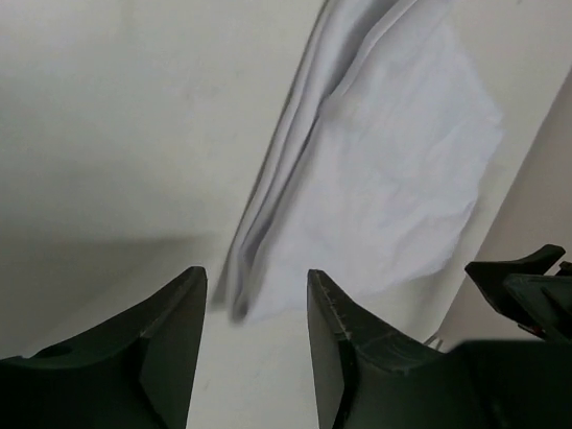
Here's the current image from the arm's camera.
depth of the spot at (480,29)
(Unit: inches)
12.5 in
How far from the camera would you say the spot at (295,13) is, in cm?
16.5 cm
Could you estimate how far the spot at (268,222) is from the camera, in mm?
206 mm
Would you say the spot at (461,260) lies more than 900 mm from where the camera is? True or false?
False
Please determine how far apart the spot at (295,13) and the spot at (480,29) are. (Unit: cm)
21.7 cm
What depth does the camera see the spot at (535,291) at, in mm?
401 mm
